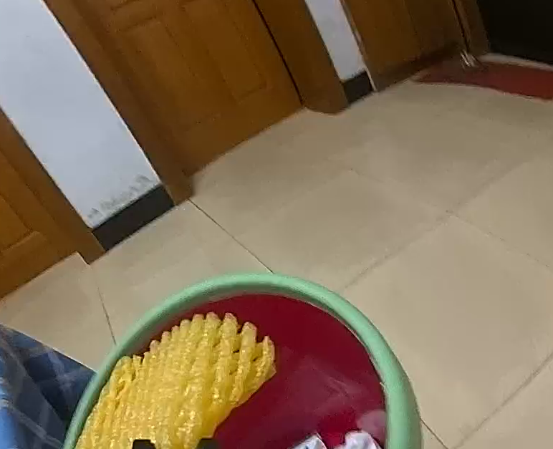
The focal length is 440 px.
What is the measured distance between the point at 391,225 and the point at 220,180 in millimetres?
892

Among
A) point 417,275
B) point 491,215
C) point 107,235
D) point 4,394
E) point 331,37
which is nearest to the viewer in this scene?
point 4,394

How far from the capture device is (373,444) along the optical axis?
363mm

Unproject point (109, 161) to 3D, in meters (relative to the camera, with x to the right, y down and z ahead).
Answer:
(-0.641, -0.272, 1.661)

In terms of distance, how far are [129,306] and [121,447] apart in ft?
4.375

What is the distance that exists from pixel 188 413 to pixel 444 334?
854 mm

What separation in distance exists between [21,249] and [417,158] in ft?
5.619

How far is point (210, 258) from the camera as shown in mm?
1421

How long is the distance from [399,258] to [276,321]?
870 millimetres

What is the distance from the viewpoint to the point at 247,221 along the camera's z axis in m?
1.534

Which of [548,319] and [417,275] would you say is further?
[417,275]

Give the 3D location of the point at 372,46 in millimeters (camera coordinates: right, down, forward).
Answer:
(515, -904, 2062)

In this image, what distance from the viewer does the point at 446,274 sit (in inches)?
39.72

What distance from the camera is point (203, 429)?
0.122 meters

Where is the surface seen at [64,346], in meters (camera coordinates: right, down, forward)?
(-0.707, 0.394, 1.311)

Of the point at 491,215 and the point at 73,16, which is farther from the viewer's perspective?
the point at 73,16

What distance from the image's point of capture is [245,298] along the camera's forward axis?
0.303m

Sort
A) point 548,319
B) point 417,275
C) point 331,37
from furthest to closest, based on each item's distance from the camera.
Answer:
point 331,37 > point 417,275 > point 548,319

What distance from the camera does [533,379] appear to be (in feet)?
2.308

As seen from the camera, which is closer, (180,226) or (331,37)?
(180,226)

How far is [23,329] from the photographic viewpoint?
1510mm

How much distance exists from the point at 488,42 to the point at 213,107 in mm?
1661

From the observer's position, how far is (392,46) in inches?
83.09
